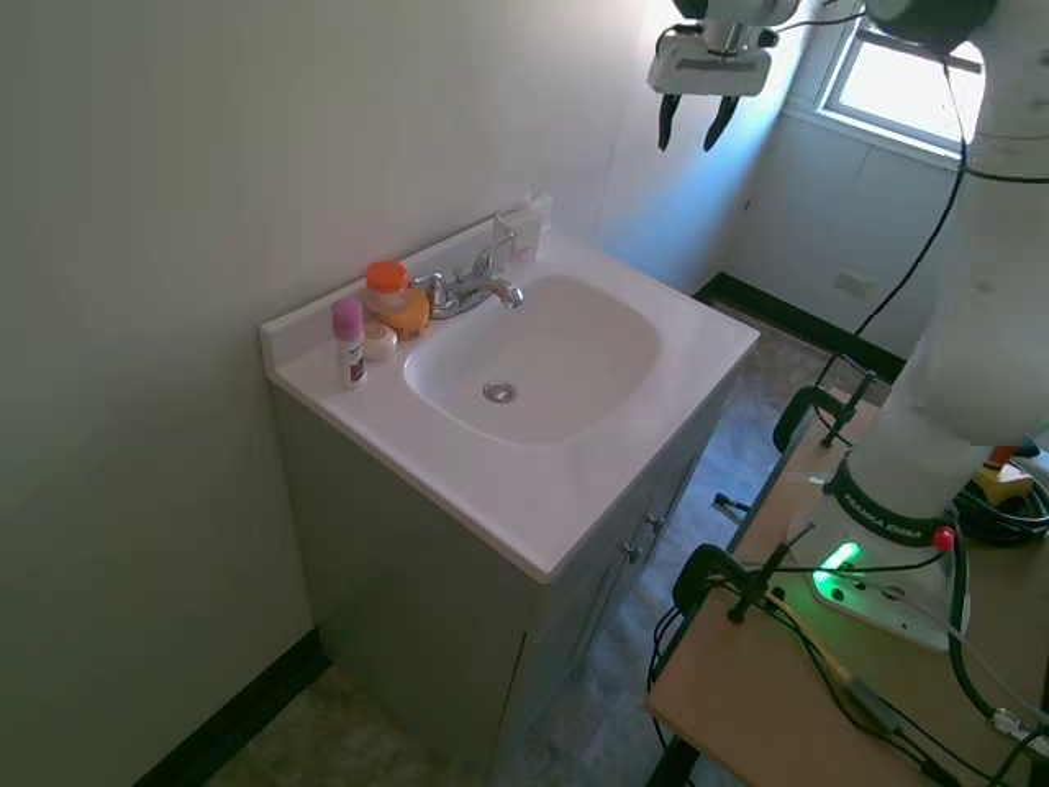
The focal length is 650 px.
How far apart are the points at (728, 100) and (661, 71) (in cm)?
14.5
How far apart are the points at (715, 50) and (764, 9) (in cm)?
13.5
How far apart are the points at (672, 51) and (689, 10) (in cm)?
12.6
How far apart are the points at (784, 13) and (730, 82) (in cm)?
17.4
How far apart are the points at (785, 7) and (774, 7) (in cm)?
1.6
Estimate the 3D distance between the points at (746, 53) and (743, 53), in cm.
0.5
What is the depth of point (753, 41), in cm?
97.6
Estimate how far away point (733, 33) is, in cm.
95.1
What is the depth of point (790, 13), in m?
0.862
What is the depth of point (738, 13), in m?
0.852
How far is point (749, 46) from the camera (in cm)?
98.1
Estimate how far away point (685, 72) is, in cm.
100.3
